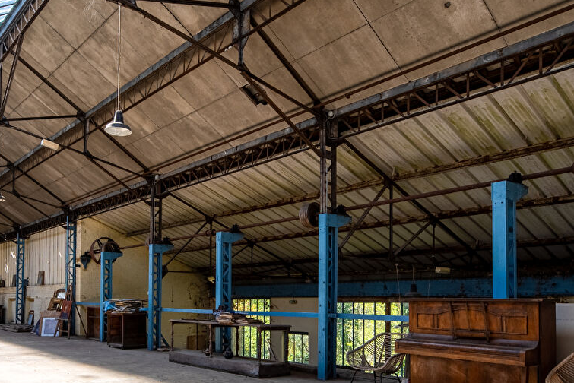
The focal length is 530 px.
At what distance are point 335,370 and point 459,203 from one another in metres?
4.23

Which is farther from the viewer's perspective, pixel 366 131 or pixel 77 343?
pixel 77 343

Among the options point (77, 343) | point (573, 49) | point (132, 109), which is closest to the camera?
point (573, 49)

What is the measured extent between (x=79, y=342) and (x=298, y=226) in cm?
715

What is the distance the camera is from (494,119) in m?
8.84

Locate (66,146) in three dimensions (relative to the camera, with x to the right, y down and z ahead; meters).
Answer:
(-5.43, -1.11, 12.54)

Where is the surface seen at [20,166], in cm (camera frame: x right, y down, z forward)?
(-864, -85, 1622)

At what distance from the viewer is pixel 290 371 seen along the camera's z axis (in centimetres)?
938

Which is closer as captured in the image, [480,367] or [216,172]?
[480,367]

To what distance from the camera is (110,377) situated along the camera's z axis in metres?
7.81

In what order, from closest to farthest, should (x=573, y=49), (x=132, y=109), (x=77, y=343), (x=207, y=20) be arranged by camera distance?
1. (x=573, y=49)
2. (x=207, y=20)
3. (x=132, y=109)
4. (x=77, y=343)

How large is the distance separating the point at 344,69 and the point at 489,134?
253cm

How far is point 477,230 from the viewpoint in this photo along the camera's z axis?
477 inches

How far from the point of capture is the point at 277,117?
1001cm

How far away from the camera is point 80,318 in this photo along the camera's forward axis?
55.8 ft

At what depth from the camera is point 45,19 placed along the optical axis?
1004 cm

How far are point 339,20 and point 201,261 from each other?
12182mm

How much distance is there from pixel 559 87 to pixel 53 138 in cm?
1134

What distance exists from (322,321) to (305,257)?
22.8 ft

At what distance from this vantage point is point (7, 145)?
15062mm

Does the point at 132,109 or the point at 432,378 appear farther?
the point at 132,109

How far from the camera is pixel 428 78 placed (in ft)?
26.8

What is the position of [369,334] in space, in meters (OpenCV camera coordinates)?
(2.63, 4.85, 18.20)
